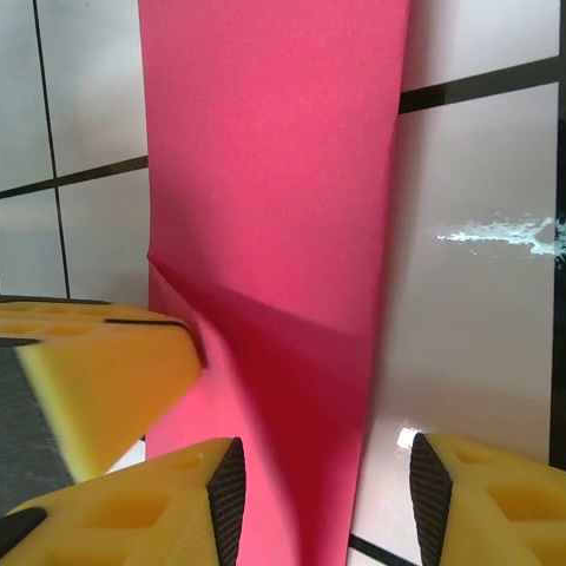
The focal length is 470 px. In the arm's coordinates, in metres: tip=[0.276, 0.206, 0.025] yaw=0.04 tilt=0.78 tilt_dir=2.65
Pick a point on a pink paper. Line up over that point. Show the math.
Pink paper: pixel (272, 94)
Where the gripper would land: (375, 432)
Offset right in the image ≈ -0.024 m
Offset up in the image ≈ 0.079 m
Image right, in the arm's axes = (cos(yaw), sin(yaw)) = (cos(0.04), sin(0.04)) = (0.999, 0.040)
Image up, in the arm's axes = (-sin(yaw), cos(yaw)) = (-0.040, 0.999)
Move = offset right · image right + offset up · image up = -0.024 · (0.999, 0.040) + 0.079 · (-0.040, 0.999) = (-0.027, 0.078) m
Target = tip + move = (0.276, 0.206) + (-0.027, 0.078) = (0.249, 0.284) m
Length of the move = √((-0.027)² + 0.078²) = 0.083 m
Lined up before the move (within 0.02 m)? 0.083 ≥ 0.02, so no
